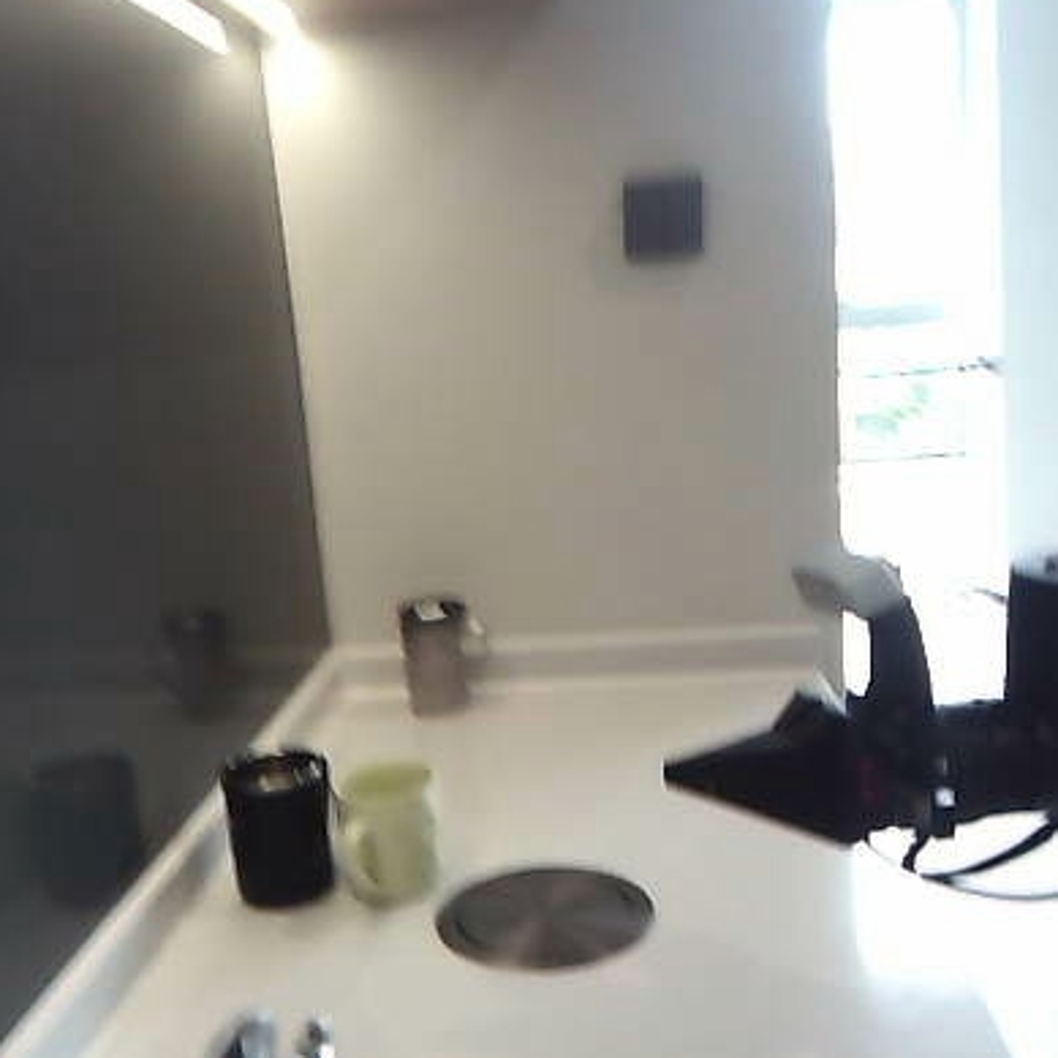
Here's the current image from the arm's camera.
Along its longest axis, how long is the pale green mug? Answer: 4.5 inches
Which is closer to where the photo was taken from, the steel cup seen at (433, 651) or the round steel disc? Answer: the round steel disc
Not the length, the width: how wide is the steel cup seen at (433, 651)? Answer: 3.1 inches
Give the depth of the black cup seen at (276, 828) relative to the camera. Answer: 39.1 inches
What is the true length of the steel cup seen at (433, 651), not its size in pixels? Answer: 5.3 inches
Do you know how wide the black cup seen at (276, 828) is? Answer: 3.3 inches
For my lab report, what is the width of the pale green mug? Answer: 3.1 inches
